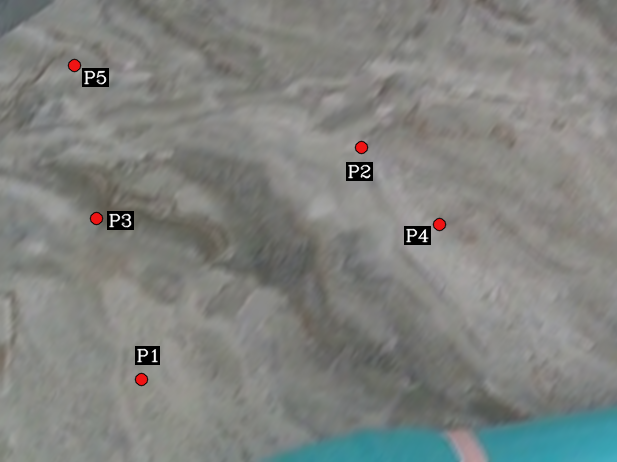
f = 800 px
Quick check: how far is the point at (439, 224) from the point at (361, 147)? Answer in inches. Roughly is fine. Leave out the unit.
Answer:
2
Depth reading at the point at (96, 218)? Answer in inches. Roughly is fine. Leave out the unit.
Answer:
13
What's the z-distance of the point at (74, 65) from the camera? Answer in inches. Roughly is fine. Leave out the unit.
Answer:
16
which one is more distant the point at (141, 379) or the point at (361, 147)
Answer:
point at (361, 147)
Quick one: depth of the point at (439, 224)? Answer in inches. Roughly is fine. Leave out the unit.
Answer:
14
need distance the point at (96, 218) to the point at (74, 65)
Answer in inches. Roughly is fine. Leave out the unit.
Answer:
4
